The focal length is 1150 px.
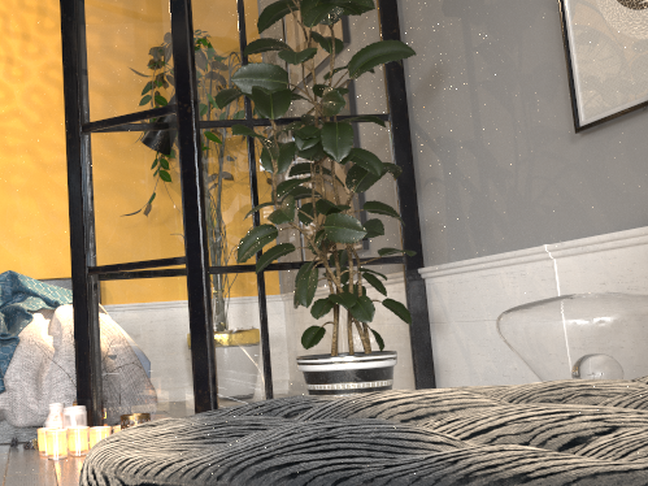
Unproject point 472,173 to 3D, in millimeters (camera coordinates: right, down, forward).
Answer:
(521, -250, 4163)

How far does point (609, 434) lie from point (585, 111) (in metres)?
2.69

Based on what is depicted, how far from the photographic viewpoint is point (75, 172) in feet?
14.4

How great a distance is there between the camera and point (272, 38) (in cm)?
422

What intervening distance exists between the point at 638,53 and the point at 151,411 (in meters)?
2.15

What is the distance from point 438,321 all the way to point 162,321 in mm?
1109

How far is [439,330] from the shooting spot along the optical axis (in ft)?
15.1

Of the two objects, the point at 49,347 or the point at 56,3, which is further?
the point at 56,3

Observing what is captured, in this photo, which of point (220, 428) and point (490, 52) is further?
point (490, 52)

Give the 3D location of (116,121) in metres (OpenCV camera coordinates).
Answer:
(-0.79, -0.46, 4.30)

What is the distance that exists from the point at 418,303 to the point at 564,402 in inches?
148

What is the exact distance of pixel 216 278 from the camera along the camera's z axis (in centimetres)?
453

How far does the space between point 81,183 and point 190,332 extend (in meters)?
0.76

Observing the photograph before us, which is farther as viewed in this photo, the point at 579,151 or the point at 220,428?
the point at 579,151

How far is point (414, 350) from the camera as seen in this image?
4.69 m

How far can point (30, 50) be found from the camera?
7.03 metres

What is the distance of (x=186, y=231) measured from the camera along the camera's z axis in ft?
13.5

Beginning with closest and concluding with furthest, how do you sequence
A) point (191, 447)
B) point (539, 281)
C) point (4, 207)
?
point (191, 447)
point (539, 281)
point (4, 207)

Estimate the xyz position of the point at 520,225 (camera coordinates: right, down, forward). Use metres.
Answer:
(0.62, -0.06, 3.81)

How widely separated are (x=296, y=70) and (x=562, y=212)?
5.06ft

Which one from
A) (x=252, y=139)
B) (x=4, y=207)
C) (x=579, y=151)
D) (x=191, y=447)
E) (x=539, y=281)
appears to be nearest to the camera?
(x=191, y=447)

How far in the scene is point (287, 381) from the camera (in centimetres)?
457

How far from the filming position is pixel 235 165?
4.58 m
